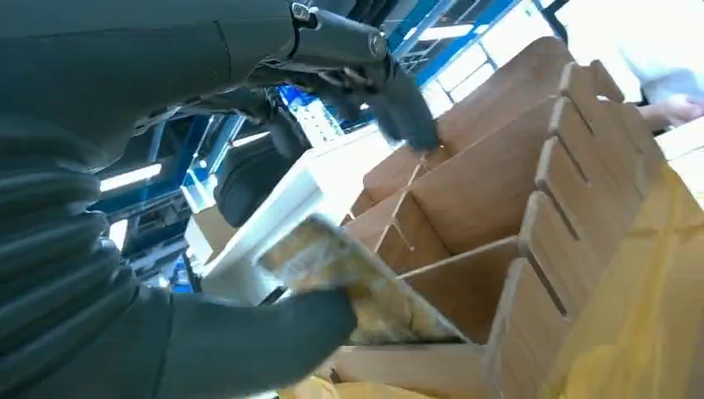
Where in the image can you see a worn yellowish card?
(352,278)

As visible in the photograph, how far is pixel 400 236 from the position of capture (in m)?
0.205

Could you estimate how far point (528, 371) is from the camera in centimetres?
9.0

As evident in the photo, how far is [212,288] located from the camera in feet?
4.052

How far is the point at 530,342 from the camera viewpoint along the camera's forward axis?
9.2cm

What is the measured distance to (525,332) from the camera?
0.092 m

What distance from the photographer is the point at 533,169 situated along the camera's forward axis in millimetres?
165

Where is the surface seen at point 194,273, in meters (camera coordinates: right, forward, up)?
(-0.571, 1.228, -0.231)

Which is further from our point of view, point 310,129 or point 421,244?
point 310,129

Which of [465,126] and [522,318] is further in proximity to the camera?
[465,126]

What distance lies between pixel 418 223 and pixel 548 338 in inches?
4.83

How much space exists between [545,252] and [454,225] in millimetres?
105

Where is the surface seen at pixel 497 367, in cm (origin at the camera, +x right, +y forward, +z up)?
(3.3, 8.4, -3.8)

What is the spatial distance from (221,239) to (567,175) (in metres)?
0.966

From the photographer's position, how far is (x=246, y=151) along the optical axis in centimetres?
67.8

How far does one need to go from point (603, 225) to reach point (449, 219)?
0.090 m

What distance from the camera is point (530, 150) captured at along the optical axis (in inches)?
6.37
